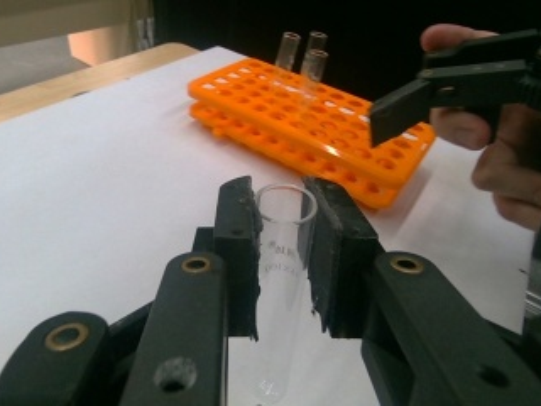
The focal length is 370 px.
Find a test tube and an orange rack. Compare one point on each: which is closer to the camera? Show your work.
Test tube: at (279, 307), depth ≈ 9.9 cm
Orange rack: at (305, 127), depth ≈ 35.2 cm
Comparison: 9.9 < 35.2
Closer: test tube
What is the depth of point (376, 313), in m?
0.075
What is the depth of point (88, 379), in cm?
5.2
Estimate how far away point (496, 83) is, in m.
0.185
